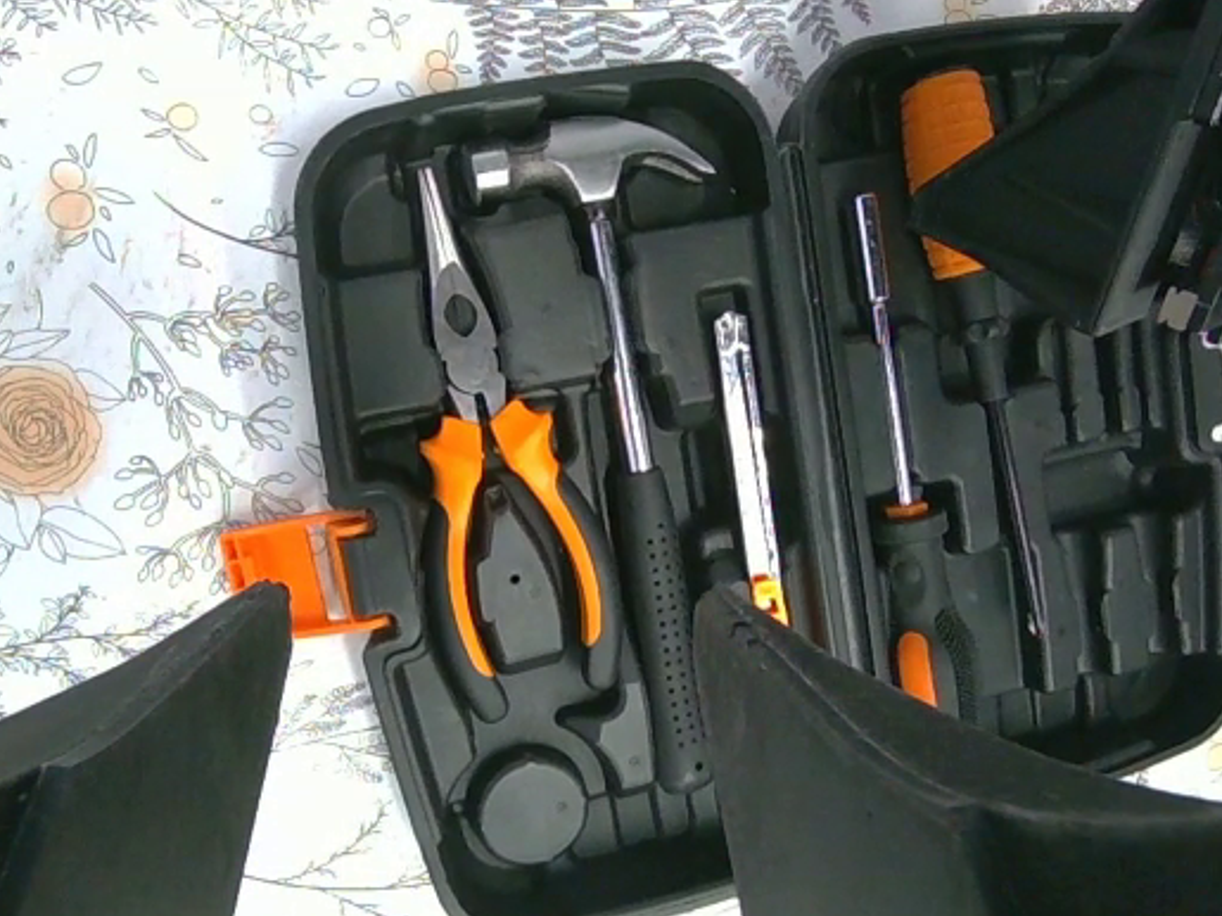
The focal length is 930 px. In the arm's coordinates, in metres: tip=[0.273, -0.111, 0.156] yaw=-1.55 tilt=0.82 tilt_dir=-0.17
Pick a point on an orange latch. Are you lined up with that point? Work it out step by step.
Orange latch: pixel (276, 549)
Where the gripper would land, going straight down: (413, 525)
Offset right in the image ≈ -0.039 m
Offset up in the image ≈ -0.009 m
Image right, in the arm's axes = (cos(yaw), sin(yaw)) = (cos(-1.55), sin(-1.55)) = (0.021, -1.000)
Image up, in the arm's axes = (-sin(yaw), cos(yaw)) = (1.000, 0.021)
Move = offset right · image right + offset up · image up = -0.039 · (0.021, -1.000) + (-0.009) · (1.000, 0.021) = (-0.010, 0.039) m
New position = tip + move = (0.273, -0.111) + (-0.010, 0.039) = (0.263, -0.072) m
Distance to move = √((-0.010)² + 0.039²) = 0.040 m
Lined up (within 0.02 m)? 0.040 ≥ 0.02, so no
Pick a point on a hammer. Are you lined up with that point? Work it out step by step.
Hammer: pixel (582, 157)
Where the gripper would land, going straight down: (413, 525)
Offset right in the image ≈ 0.049 m
Offset up in the image ≈ 0.106 m
Image right, in the arm's axes = (cos(yaw), sin(yaw)) = (cos(-1.55), sin(-1.55)) = (0.021, -1.000)
Image up, in the arm's axes = (-sin(yaw), cos(yaw)) = (1.000, 0.021)
Move = offset right · image right + offset up · image up = 0.049 · (0.021, -1.000) + 0.106 · (1.000, 0.021) = (0.107, -0.047) m
New position = tip + move = (0.273, -0.111) + (0.107, -0.047) = (0.380, -0.158) m
Distance to move = √(0.107² + (-0.047)²) = 0.117 m
Lined up (within 0.02 m)? 0.117 ≥ 0.02, so no
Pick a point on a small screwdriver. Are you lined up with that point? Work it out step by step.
Small screwdriver: pixel (936, 644)
Where the gripper would land, going straight down: (413, 525)
Offset right in the image ≈ 0.168 m
Offset up in the image ≈ -0.042 m
Image right, in the arm's axes = (cos(yaw), sin(yaw)) = (cos(-1.55), sin(-1.55)) = (0.021, -1.000)
Image up, in the arm's axes = (-sin(yaw), cos(yaw)) = (1.000, 0.021)
Move = offset right · image right + offset up · image up = 0.168 · (0.021, -1.000) + (-0.042) · (1.000, 0.021) = (-0.038, -0.169) m
New position = tip + move = (0.273, -0.111) + (-0.038, -0.169) = (0.235, -0.280) m
Distance to move = √((-0.038)² + (-0.169)²) = 0.173 m
Lined up (within 0.02 m)? 0.173 ≥ 0.02, so no
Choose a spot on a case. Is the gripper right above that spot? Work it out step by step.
Case: pixel (1130, 494)
Where the gripper would land, going straight down: (413, 525)
Offset right in the image ≈ 0.253 m
Offset up in the image ≈ 0.005 m
Image right, in the arm's axes = (cos(yaw), sin(yaw)) = (cos(-1.55), sin(-1.55)) = (0.021, -1.000)
Image up, in the arm's axes = (-sin(yaw), cos(yaw)) = (1.000, 0.021)
Move = offset right · image right + offset up · image up = 0.253 · (0.021, -1.000) + 0.005 · (1.000, 0.021) = (0.010, -0.253) m
New position = tip + move = (0.273, -0.111) + (0.010, -0.253) = (0.283, -0.364) m
Distance to move = √(0.010² + (-0.253)²) = 0.253 m
Lined up (within 0.02 m)? 0.253 ≥ 0.02, so no
